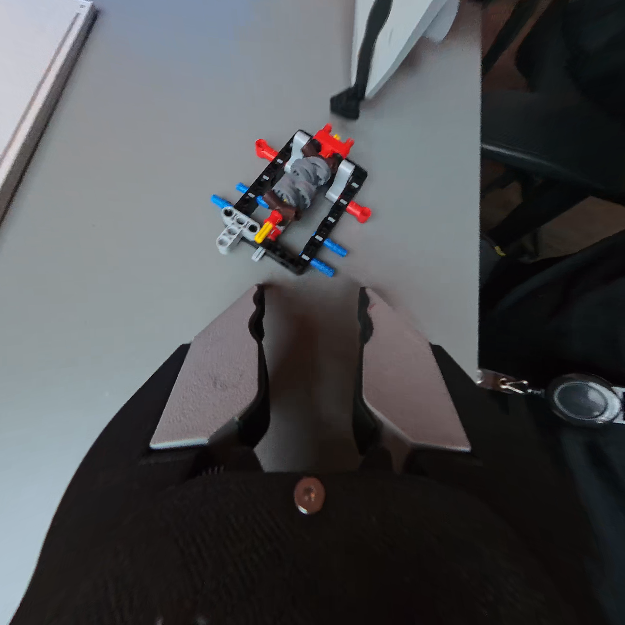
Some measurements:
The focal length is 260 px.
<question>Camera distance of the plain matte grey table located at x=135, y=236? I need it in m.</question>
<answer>Estimated at 0.149 metres.</answer>
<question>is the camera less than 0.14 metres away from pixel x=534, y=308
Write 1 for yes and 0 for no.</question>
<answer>0</answer>
